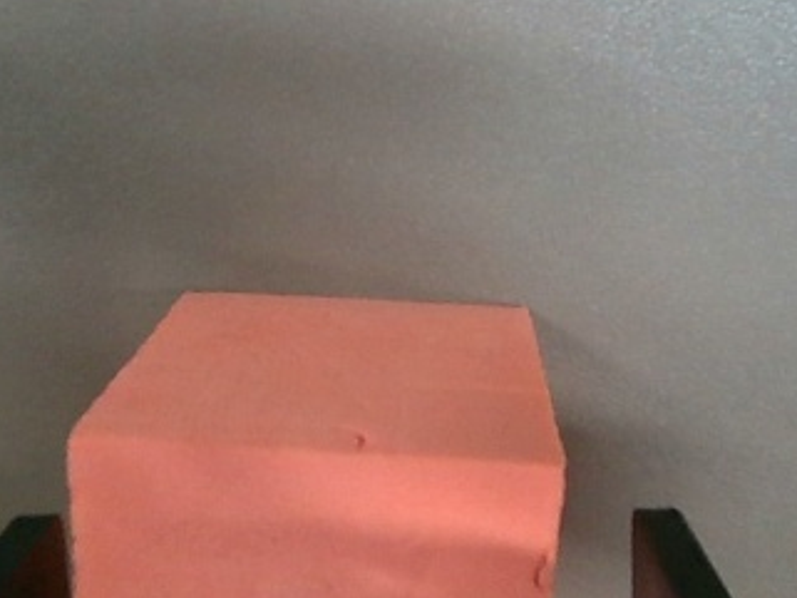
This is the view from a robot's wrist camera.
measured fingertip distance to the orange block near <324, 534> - 5.1 centimeters
